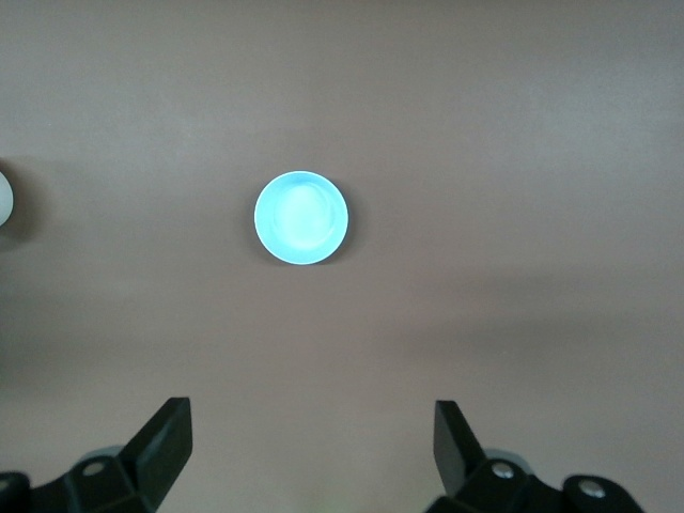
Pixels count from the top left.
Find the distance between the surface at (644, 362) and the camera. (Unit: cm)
Estimated at 59.9cm.
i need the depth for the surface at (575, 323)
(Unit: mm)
591mm from the camera.
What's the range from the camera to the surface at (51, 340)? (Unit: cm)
It's roughly 59.6cm from the lens.
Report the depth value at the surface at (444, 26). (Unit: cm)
The depth is 53.0cm.
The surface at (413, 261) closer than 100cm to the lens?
yes
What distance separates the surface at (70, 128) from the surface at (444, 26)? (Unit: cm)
roughly 51.4cm
